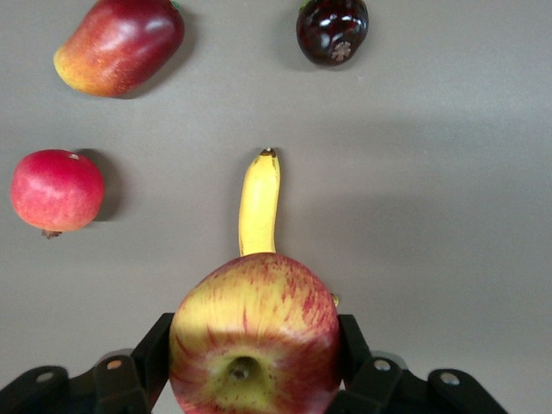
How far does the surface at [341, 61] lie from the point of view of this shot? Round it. It's roughly 11 in from the lens.
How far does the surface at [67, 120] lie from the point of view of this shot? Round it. It's roughly 14 in from the lens.
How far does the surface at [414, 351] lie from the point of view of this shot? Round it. It's roughly 16 in from the lens.
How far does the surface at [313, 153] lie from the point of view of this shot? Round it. It's roughly 14 in from the lens.
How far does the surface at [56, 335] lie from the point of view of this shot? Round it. It's roughly 16 in from the lens.
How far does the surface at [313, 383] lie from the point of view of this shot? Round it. It's roughly 5 in from the lens.
